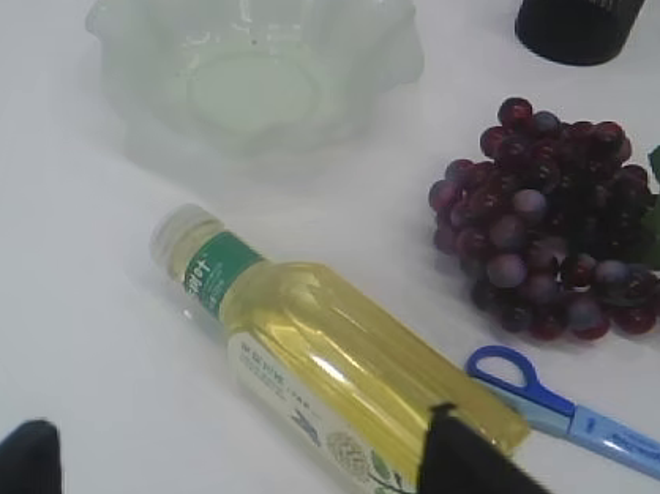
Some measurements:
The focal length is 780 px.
Suppose the blue scissors were carried across to the other side of the gripper. Would the gripper then be to the left of it, as the camera sees it?
A. yes B. no
B

Someone behind the camera is looking at the blue scissors. Which way should they turn their head to see the bottle at (x=352, y=381), right or left?
A. right B. left
B

Suppose the bottle at (x=352, y=381) stays put and the gripper edges right from the camera's view. Does the gap between them shrink?
A. yes B. no
A

